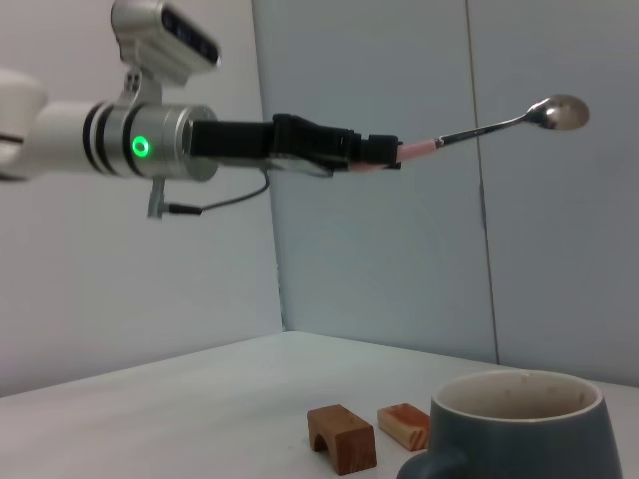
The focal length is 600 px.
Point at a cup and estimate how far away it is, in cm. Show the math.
Pixel: (502, 424)
Edge pixels: (431, 424), (610, 424)
Span in pixels = 610 − 431 = 179 px
Actual span ≈ 8.0 cm
Distance = focal length × actual span / span in pixels = 600 × 8.0 / 179 = 26.8 cm
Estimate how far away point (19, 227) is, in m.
0.755
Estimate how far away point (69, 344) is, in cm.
78.5
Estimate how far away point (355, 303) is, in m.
0.842
